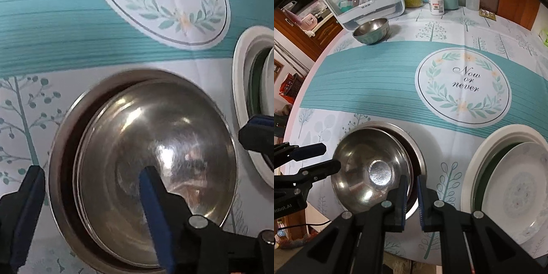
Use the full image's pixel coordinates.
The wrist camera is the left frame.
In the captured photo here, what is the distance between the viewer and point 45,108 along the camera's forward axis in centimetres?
19.4

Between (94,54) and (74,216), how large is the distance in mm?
142

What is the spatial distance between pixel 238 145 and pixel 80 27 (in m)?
0.21

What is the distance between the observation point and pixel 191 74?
0.853 ft

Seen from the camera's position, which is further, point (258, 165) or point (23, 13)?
point (258, 165)

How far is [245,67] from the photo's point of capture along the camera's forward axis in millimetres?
278

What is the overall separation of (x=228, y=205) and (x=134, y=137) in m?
0.09

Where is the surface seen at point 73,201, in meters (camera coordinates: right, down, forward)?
(-0.036, 0.039, 0.143)

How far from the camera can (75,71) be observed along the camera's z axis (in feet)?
0.68

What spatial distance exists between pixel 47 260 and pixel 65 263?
16 mm

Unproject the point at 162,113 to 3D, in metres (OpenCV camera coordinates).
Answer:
(0.017, -0.015, 0.162)

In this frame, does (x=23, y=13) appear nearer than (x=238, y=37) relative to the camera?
Yes

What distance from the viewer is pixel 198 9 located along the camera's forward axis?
0.28m

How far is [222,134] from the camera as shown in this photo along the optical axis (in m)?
0.18

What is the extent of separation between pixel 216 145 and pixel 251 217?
164mm

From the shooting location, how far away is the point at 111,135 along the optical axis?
0.15 metres

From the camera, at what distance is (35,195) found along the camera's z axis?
3.70 inches

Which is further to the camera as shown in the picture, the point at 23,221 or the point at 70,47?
the point at 70,47

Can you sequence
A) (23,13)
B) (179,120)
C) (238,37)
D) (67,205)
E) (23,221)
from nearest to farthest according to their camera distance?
1. (23,221)
2. (67,205)
3. (179,120)
4. (23,13)
5. (238,37)

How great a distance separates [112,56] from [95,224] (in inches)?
5.91

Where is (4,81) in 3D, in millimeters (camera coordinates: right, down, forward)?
(-106, -44, 181)

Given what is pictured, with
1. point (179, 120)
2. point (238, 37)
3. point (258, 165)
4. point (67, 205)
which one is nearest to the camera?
point (67, 205)

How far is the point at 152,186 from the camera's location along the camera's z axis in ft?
0.35
